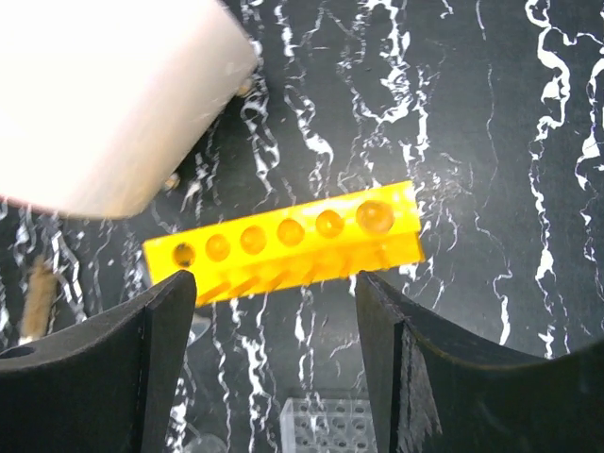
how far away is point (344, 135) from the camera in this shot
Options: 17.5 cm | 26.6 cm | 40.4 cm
40.4 cm
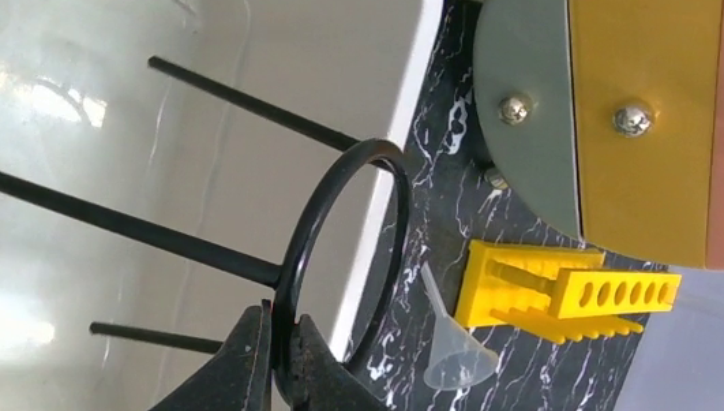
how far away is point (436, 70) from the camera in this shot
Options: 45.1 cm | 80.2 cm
45.1 cm
